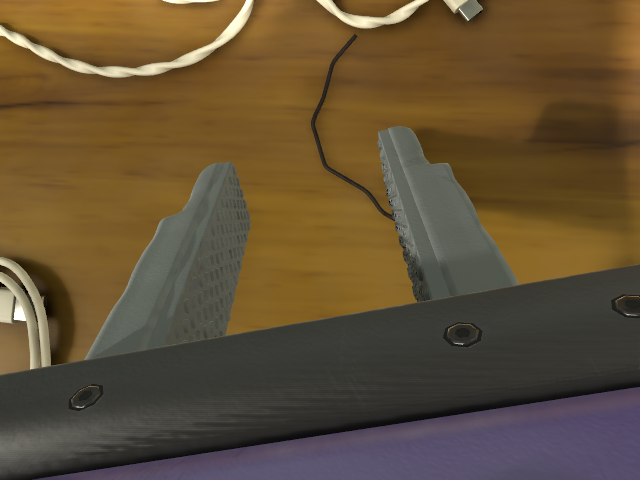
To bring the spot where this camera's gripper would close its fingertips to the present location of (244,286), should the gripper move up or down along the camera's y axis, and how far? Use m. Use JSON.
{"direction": "down", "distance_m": 0.041}

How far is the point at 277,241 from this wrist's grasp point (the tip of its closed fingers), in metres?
0.063

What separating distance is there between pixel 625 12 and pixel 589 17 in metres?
0.015

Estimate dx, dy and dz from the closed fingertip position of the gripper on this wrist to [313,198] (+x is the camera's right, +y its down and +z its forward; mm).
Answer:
(0, 2, 56)

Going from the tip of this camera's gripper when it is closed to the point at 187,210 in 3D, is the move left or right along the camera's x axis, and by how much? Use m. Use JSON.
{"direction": "left", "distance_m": 0.033}

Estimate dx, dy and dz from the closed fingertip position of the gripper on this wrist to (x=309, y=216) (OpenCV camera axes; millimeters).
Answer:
(-2, 10, 56)

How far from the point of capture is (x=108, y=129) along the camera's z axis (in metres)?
0.252

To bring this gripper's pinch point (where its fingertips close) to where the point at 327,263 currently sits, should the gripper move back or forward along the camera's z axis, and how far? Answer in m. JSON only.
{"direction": "forward", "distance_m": 0.054}

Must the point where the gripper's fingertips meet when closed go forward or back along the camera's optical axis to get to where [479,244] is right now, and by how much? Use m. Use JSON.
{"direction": "back", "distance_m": 0.080}

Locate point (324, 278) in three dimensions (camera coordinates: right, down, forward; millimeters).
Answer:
(2, 17, 238)

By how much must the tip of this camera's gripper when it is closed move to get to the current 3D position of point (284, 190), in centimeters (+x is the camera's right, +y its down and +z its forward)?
(-1.3, -0.1, 5.7)

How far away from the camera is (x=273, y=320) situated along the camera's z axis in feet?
0.787

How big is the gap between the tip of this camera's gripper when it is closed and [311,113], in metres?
0.068

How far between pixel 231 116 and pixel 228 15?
0.047 m

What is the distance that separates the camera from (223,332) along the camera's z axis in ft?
0.439

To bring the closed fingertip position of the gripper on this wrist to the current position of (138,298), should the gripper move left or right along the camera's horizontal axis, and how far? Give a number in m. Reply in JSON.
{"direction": "left", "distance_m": 0.035}

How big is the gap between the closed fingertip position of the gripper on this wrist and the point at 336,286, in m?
0.068

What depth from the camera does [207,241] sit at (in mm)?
135

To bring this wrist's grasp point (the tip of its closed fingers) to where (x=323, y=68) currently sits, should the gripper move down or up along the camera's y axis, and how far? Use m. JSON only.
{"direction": "up", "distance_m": 0.056}

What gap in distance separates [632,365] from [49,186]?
10.03 inches
